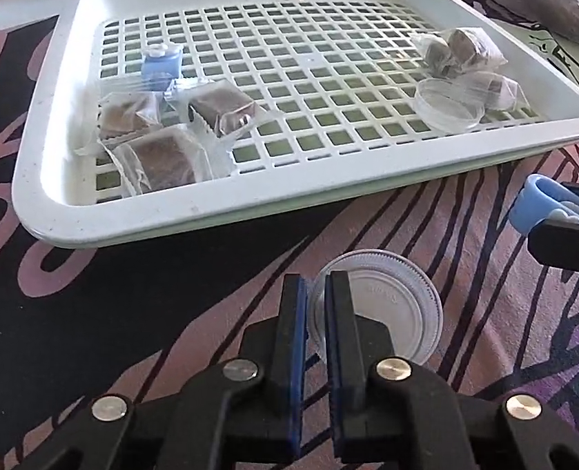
Which one is less deep in the scene, the spot at pixel [383, 426] or the spot at pixel [4, 64]?

the spot at pixel [383, 426]

Along the viewing direction, how far away is the spot at pixel [49, 284]? A rough figure will do.

~6 inches

Tell me the distance from the viewpoint to the spot at pixel [34, 258]. A rough figure will do.

~6 inches

distance from camera to the spot at pixel [61, 356]? A rough figure will do.

~5 inches

Length of the straight line joining the spot at pixel [141, 36] and the spot at pixel [61, 356]? A rough figure will do.

~9 inches

Distance of the spot at pixel [296, 222] from the lens? A rough figure will do.

~7 inches

Estimate how far from the lens the spot at pixel [141, 36] is. A rough figure will do.

~10 inches

